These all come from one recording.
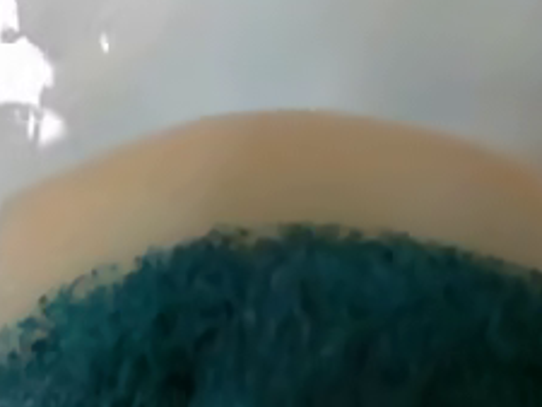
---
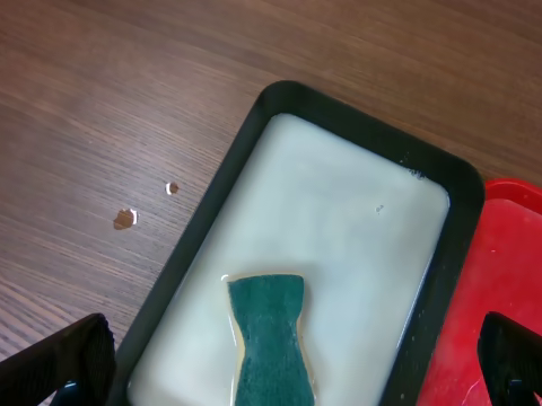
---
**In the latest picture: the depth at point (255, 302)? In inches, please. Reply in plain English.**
Maybe 9.9 in.

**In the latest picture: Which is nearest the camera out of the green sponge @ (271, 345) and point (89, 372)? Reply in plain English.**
Point (89, 372) is closer.

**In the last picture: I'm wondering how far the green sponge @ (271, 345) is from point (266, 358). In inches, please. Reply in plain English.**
Around 0.3 in, point to point.

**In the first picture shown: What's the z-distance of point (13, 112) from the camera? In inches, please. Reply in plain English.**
Looks like 5.8 in.

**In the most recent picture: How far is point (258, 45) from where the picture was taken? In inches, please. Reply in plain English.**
13.4 in from the camera.

